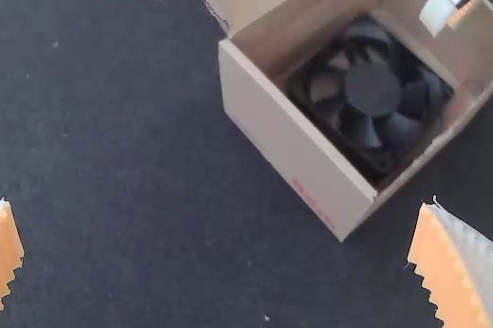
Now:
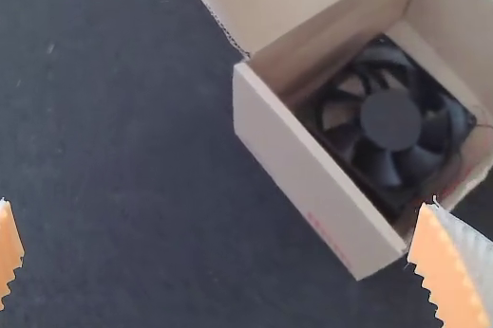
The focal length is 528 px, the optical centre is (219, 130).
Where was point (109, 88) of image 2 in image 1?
[110, 78]
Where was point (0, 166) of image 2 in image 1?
[11, 151]
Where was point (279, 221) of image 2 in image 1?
[268, 190]
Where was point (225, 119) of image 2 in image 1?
[216, 101]
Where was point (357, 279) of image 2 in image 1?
[341, 240]
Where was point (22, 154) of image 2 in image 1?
[31, 139]
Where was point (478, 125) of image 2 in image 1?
[454, 96]
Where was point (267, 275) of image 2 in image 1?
[258, 240]
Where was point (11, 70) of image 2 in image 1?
[20, 65]
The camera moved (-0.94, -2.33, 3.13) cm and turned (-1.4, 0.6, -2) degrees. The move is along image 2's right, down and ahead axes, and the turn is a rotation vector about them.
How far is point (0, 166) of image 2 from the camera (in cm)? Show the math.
In image 1: (11, 151)
Lens distortion: too large to triangulate
Estimated depth ≈ 33.8 cm
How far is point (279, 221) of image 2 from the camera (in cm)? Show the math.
In image 1: (268, 190)
Lens distortion: small
Corrected for the turn = (268, 190) rotated by (1.4, -0.6, 2) degrees = (260, 178)
Disparity in y = 178 − 221 = -43 px
Pixels from centre = 178 − 130 = 48 px
Depth = (focal length × move down − pixels from centre × move ahead) ÷ disparity = (528 × (-2.33) − 48 × 3.13) ÷ (-43) = (-1230.24 − 150.24) ÷ (-43) = -1380.48 ÷ (-43) = 32.1 cm
